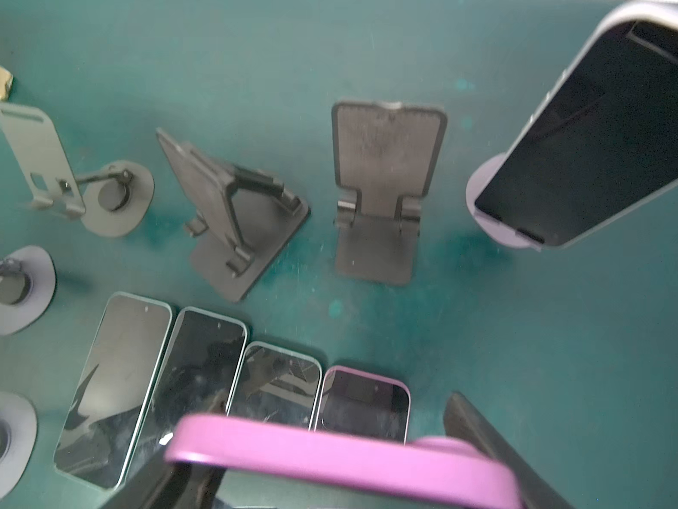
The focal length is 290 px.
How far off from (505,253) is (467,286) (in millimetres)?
45

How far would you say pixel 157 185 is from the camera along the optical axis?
0.314m

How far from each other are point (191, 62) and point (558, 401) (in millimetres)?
497

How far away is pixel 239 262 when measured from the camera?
0.247m

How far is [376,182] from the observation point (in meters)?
0.208

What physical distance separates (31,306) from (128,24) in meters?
0.350

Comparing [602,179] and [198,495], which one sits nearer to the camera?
[198,495]

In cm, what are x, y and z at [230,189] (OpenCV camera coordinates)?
(-6.9, -3.9, 18.4)

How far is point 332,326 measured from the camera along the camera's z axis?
261mm

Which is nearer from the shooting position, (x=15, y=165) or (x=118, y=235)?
(x=118, y=235)

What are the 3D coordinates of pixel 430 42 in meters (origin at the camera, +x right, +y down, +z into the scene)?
(0.103, -0.223, 0.320)

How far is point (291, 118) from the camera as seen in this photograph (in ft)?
1.036

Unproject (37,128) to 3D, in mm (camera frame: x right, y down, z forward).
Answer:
(-239, -93, 224)

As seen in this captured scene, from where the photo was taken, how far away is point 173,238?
0.298 metres

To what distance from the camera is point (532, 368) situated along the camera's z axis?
0.778 feet

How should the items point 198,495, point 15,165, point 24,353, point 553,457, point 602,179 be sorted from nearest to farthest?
point 198,495, point 602,179, point 553,457, point 24,353, point 15,165

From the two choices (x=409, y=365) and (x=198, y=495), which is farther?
(x=409, y=365)

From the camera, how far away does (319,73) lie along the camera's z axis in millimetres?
326

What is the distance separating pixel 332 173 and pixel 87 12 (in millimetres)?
431

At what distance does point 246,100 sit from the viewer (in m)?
0.328

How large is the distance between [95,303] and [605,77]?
414 mm

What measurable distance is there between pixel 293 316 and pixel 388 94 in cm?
23.9

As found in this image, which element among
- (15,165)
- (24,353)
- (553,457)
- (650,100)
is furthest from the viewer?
(15,165)
